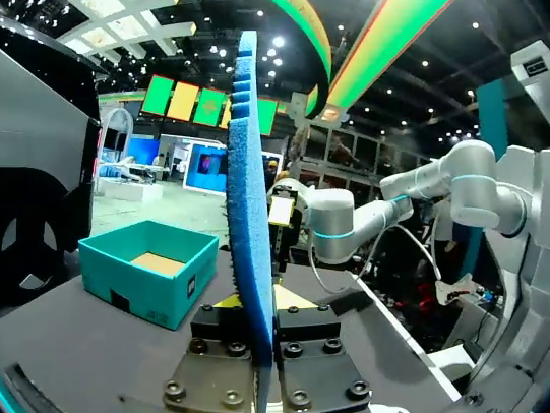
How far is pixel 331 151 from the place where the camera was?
2.34 meters

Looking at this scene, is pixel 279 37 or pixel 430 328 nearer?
pixel 430 328

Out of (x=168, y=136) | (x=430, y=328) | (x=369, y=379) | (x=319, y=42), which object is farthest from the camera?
(x=168, y=136)

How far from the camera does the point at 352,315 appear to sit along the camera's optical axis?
0.59 metres

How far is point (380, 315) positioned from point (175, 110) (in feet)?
22.82

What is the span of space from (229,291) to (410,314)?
6.798 ft

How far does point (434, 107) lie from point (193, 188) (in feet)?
26.04

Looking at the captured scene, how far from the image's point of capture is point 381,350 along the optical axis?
41.3 centimetres

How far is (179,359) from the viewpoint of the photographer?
1.010 ft

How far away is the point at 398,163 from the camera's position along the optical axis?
2308 mm

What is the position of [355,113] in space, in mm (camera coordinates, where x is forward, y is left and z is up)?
(6218, -2610, 3039)

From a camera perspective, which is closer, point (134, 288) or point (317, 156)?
point (134, 288)

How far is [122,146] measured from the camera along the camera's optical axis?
4957 mm

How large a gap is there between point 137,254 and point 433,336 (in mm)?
2170

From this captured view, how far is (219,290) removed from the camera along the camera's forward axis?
0.62 meters

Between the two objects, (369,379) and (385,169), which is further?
(385,169)

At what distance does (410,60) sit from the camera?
336.3 cm

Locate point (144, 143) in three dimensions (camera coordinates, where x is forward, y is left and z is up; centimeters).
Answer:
(585.1, 421.1, 202.8)

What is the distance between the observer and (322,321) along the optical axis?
0.216 feet

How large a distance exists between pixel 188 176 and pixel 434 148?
8.47 metres

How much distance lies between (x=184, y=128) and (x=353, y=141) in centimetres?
599.6

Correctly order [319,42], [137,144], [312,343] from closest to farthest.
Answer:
[312,343] < [319,42] < [137,144]

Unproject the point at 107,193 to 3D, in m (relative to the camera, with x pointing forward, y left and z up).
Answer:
(4.225, 4.236, 0.329)
